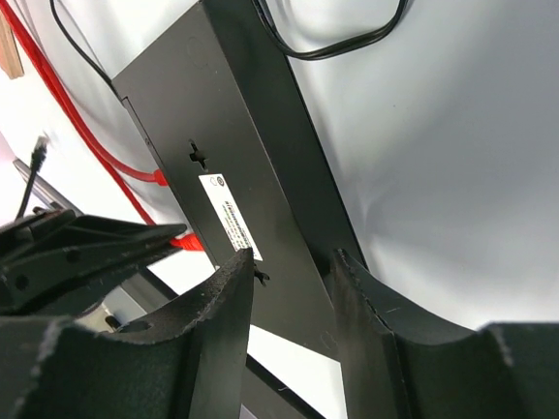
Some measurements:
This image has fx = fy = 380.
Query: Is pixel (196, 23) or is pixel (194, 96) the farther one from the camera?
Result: Pixel (194, 96)
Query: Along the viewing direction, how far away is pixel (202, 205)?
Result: 0.207 m
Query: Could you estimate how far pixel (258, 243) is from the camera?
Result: 0.180 m
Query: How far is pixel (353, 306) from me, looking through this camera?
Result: 0.105 m
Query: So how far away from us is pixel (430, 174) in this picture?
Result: 0.138 m
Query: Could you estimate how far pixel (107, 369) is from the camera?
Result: 0.044 m
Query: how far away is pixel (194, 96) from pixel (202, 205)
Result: 0.065 m
